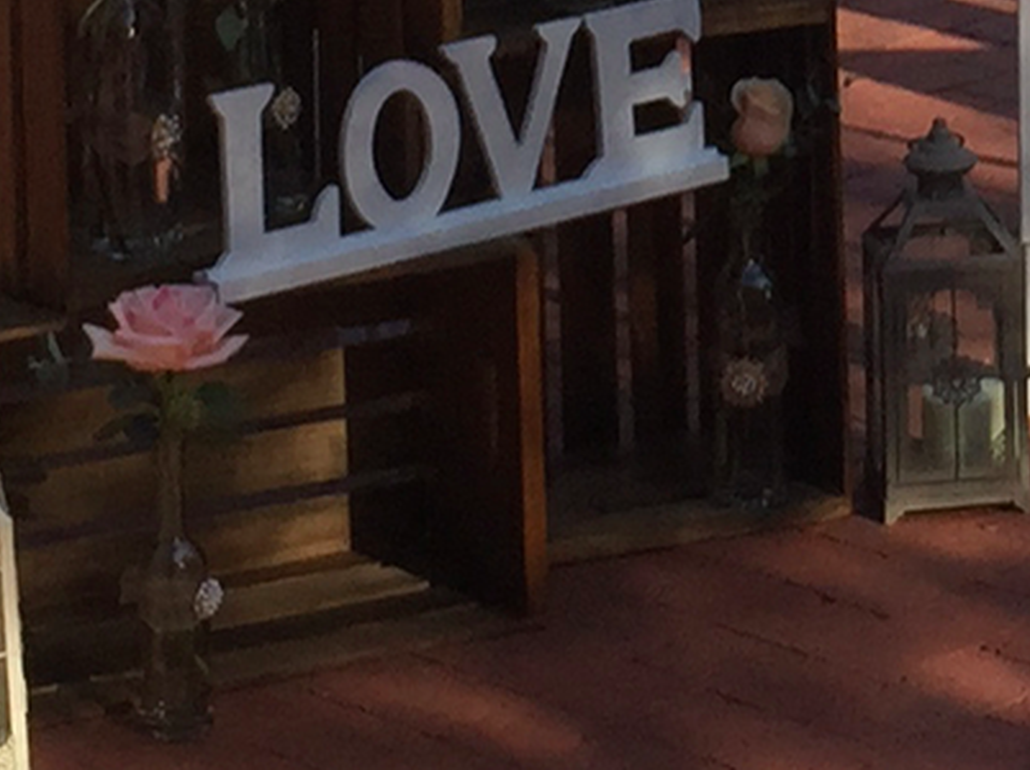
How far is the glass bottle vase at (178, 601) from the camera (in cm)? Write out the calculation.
Endpoints: (178, 432), (178, 739)
Real size ≈ 27.4 cm
Apparent size = 739 - 432 = 307 px
Focal length ≈ 3500 px
Depth = focal length * real size / apparent size = 3500 * 27.4 / 307 = 312.4 cm
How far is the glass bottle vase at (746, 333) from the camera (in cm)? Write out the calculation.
Endpoints: (752, 195), (750, 504)
Real size ≈ 30.9 cm
Apparent size = sqrt((752 - 750)^2 + (504 - 195)^2) = 309 px
Depth = focal length * real size / apparent size = 3500 * 30.9 / 309 = 350.0 cm
